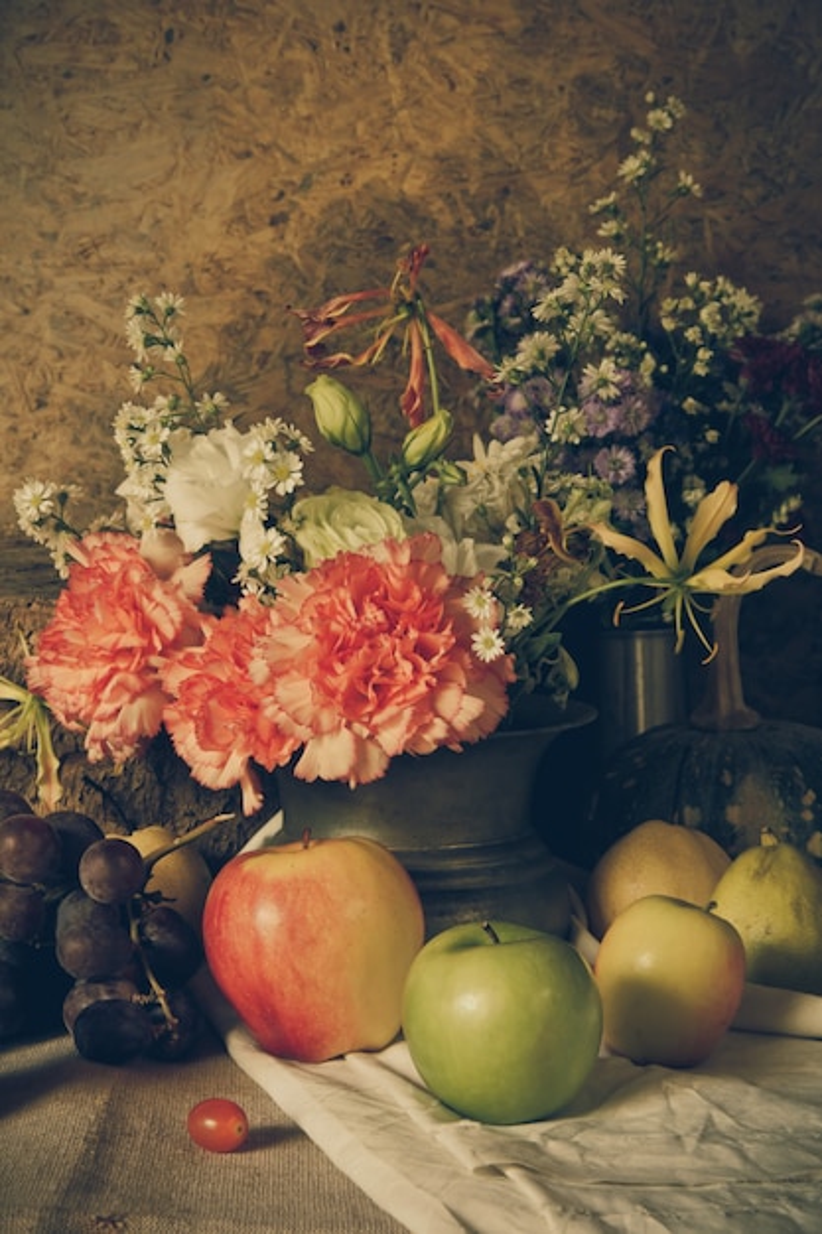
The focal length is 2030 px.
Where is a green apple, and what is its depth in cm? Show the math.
Pixel: (501, 1020)
Edge pixels: (436, 935), (564, 1104)
Apparent size = √((564 - 436)² + (1104 - 935)²) = 212 px
Real size ≈ 7.2 cm
Distance = focal length × real size / apparent size = 2030 × 7.2 / 212 = 68.9 cm
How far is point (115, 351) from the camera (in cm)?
106.3
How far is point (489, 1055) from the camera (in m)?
0.68
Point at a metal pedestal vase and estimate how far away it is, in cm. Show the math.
Pixel: (456, 826)
Edge pixels: (282, 795), (543, 842)
Apparent size = √((543 - 282)² + (842 - 795)²) = 265 px
Real size ≈ 10.5 cm
Distance = focal length × real size / apparent size = 2030 × 10.5 / 265 = 80.4 cm
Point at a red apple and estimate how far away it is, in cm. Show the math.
Pixel: (314, 945)
Edge pixels: (298, 842), (332, 1057)
Apparent size = √((332 - 298)² + (1057 - 842)²) = 218 px
Real size ≈ 8.0 cm
Distance = focal length × real size / apparent size = 2030 × 8.0 / 218 = 74.5 cm
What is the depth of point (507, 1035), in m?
0.68
